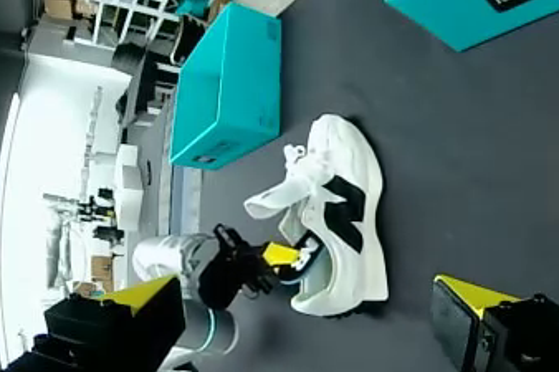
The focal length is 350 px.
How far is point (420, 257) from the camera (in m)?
0.40
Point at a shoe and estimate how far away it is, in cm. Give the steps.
Location: (333, 186)
Opposite edges: (293, 146), (365, 300)
Apparent size = sqrt((365 - 293)^2 + (300 - 146)^2) = 170 px
Actual size ≈ 23.5 cm
Distance from the camera = focal length * actual size / apparent size = 350 * 23.5 / 170 = 48.4 cm
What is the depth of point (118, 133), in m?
4.20
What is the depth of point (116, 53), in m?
4.09
